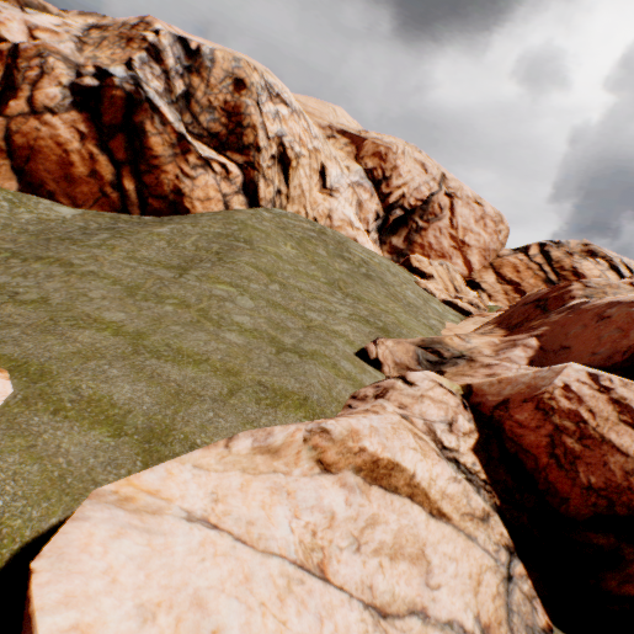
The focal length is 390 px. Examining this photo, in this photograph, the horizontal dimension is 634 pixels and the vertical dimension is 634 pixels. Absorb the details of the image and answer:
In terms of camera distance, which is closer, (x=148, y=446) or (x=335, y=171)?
(x=148, y=446)

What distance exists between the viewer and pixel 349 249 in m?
30.0

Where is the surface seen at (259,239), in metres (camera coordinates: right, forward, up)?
(-3.57, 24.48, 4.72)

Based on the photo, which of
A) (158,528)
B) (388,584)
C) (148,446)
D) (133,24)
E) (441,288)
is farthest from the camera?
(441,288)

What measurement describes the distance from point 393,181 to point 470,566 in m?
48.4

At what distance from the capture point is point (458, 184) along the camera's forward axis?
57.4 metres

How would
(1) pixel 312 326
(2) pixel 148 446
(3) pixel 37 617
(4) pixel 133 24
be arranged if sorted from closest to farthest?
(3) pixel 37 617, (2) pixel 148 446, (1) pixel 312 326, (4) pixel 133 24

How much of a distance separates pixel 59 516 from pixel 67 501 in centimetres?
27

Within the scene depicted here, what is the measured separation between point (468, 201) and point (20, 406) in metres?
59.9

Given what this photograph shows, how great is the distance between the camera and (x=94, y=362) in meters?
9.59

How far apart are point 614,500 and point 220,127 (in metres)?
32.3

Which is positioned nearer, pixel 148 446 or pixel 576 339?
pixel 148 446

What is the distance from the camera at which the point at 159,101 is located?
27.6m

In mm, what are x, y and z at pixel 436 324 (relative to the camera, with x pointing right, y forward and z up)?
(7576, 25232, -522)

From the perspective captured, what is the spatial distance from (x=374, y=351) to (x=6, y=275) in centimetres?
1365

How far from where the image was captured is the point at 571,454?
28.2 feet

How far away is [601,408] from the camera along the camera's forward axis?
9032 mm

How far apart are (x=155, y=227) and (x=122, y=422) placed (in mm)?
18156

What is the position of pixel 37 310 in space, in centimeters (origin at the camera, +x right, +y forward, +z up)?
(-848, 1178, 17)

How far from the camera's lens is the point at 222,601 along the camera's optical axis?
443cm

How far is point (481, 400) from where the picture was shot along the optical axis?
416 inches

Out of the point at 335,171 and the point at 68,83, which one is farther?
the point at 335,171

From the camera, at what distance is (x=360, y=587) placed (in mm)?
5849
